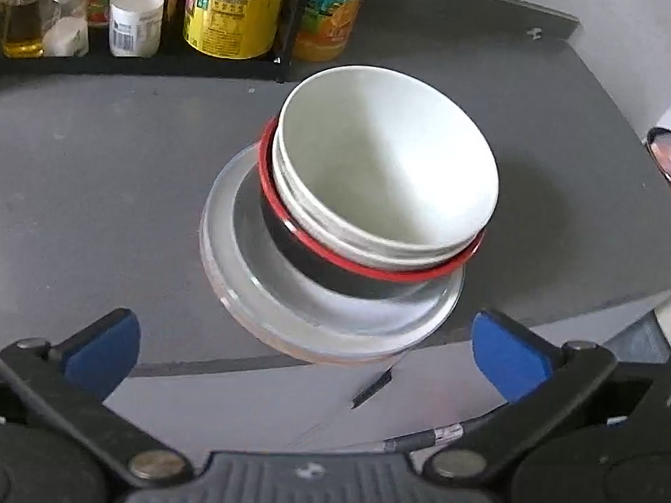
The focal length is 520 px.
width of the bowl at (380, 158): 15 centimeters
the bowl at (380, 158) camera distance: 39 centimeters
